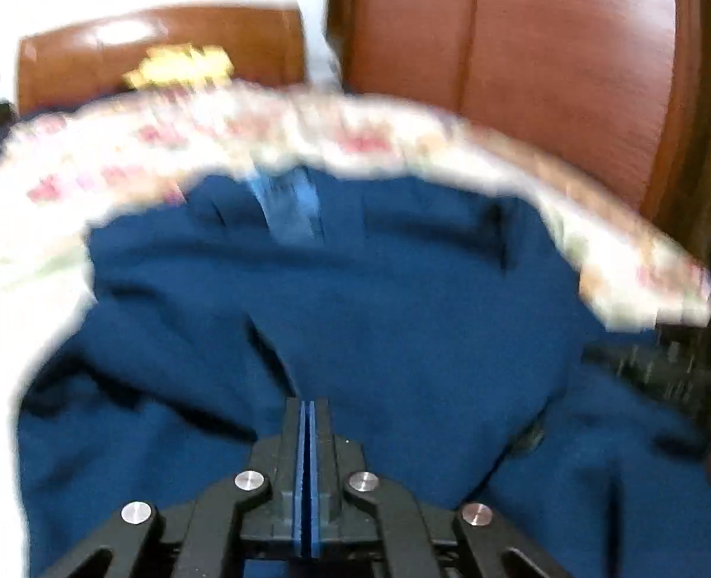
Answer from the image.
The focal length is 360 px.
Who's closer to the camera, point (317, 265) or point (104, 369)? Point (104, 369)
Which is more close to camera, point (296, 95) or point (261, 114)? Point (261, 114)
For this image, determine the depth of point (248, 153). About 58.1 centimeters
Check which of point (260, 392) and point (141, 105) is farther from the camera. Point (141, 105)
I'm wondering how far point (141, 105) is from point (260, 392). About 133.5 centimeters
